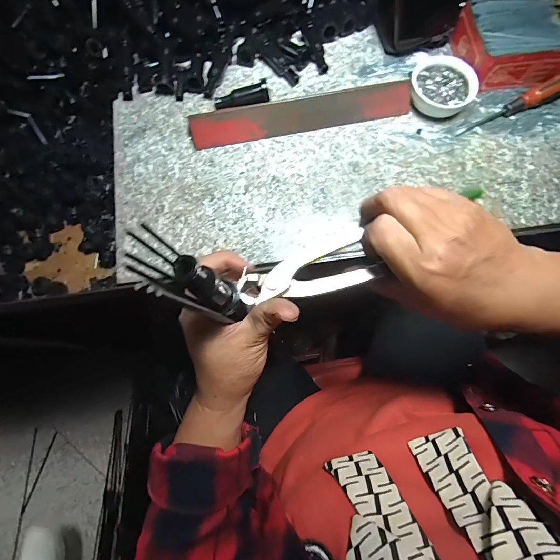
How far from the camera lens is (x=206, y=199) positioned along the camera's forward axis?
1.195 feet

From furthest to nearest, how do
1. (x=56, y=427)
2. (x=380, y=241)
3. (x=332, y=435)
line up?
(x=56, y=427) → (x=332, y=435) → (x=380, y=241)

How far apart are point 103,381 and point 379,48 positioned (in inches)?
44.09

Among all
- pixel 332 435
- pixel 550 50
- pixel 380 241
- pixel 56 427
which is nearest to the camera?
pixel 380 241

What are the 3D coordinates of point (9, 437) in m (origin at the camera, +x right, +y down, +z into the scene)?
(-0.883, 0.514, 1.051)

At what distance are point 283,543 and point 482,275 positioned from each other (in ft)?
0.688

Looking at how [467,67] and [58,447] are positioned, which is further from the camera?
[58,447]

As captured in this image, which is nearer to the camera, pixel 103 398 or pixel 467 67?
pixel 467 67

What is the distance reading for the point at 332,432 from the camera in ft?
1.049

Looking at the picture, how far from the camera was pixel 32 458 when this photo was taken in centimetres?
103.7

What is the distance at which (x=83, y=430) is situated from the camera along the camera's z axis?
1.031m

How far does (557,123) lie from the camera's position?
1.281 ft

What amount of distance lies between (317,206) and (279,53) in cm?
21.8

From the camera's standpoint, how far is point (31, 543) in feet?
2.925

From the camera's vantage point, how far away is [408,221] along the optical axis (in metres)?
0.202

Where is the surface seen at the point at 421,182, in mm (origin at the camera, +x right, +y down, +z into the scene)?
(162, -112, 371)

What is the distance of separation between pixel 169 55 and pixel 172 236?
0.742ft

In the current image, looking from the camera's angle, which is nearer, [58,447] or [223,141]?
[223,141]

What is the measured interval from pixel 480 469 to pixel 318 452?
137mm

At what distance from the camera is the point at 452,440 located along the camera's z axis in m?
0.241

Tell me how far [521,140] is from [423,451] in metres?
0.372

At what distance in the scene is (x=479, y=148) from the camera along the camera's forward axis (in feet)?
1.255

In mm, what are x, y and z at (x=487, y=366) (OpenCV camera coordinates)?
(265, 111, 413)
